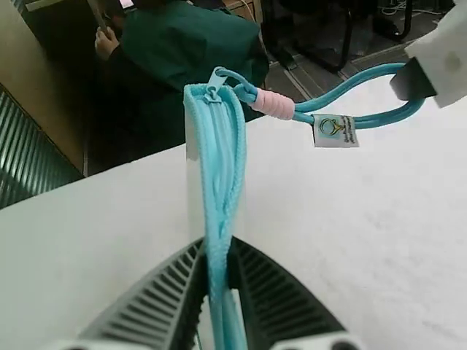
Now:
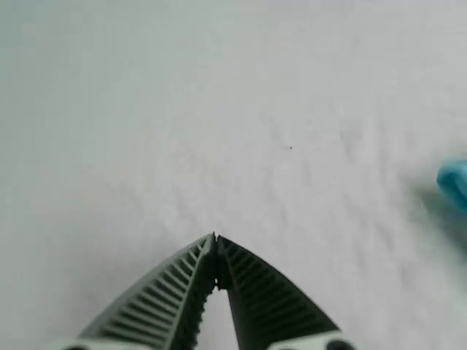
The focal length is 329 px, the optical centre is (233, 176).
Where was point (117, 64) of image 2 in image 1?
[87, 262]
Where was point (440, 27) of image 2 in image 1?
[280, 200]
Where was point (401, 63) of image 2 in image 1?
[265, 228]
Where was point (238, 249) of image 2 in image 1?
on the gripper
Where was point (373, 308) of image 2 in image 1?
out of view
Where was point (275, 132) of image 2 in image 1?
hidden
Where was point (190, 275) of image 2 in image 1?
on the gripper
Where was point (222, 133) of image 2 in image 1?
hidden
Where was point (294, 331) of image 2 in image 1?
on the gripper
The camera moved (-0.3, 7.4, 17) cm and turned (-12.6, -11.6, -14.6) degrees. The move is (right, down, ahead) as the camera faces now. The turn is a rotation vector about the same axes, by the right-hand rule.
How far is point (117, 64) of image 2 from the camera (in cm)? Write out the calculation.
Match in image 1: (87, 262)
Lens distortion: small
Corrected for the turn = (87, 262) rotated by (12.6, 11.6, 14.6) degrees = (156, 157)
Disparity in y = 157 - 64 = 93 px
Pixels from centre = 157 - 176 = -19 px
Depth = (focal length * move down - pixels from centre * move ahead) / disparity = (329 * 7.4 - (-19) * 17) / 93 = (2434.6 - (-323)) / 93 = 2757.6 / 93 = 29.7 cm
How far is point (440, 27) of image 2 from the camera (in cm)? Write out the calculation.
Match in image 1: (280, 200)
Lens distortion: small
Corrected for the turn = (280, 200) rotated by (12.6, 11.6, 14.6) degrees = (352, 148)
Disparity in y = 148 - 27 = 121 px
Pixels from centre = 148 - 176 = -28 px
Depth = (focal length * move down - pixels from centre * move ahead) / disparity = (329 * 7.4 - (-28) * 17) / 121 = (2434.6 - (-476)) / 121 = 2910.6 / 121 = 24.1 cm
